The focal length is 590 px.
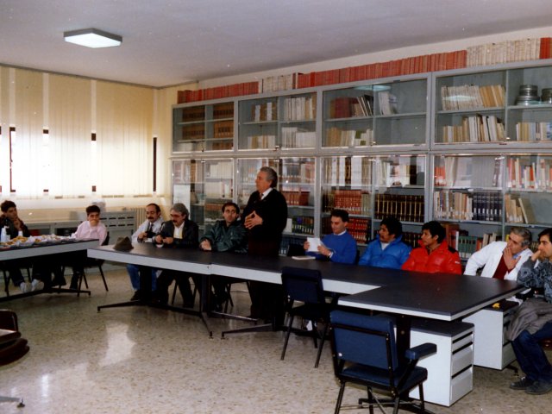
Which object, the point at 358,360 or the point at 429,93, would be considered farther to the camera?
the point at 429,93

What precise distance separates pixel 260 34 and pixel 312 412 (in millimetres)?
4277

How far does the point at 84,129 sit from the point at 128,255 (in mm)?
4042

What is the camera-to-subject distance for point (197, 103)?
356 inches

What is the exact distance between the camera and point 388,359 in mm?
2934

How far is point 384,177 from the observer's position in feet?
22.9

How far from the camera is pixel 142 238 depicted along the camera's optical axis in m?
7.17

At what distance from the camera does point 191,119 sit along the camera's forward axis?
9195 mm

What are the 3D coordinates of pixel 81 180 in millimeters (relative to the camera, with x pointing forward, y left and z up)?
(9195, 3055, 413)

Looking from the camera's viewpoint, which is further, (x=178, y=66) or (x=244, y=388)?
(x=178, y=66)

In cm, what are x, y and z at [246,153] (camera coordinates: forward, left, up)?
(843, 43, 76)

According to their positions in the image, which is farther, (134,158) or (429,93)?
(134,158)

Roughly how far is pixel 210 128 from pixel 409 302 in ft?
19.8

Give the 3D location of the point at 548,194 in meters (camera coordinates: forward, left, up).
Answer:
(5.84, -2.72, 0.12)

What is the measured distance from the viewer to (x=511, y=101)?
6.01m

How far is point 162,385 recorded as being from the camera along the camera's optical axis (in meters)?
4.17

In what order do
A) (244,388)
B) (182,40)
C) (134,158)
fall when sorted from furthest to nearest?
1. (134,158)
2. (182,40)
3. (244,388)

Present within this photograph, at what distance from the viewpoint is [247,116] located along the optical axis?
27.9 ft

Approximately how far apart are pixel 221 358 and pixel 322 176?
10.9ft

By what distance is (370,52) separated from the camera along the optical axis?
741 cm

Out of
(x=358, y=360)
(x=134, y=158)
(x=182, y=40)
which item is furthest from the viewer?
(x=134, y=158)

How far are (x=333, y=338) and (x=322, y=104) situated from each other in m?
4.83

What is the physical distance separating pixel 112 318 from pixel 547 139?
4739 mm
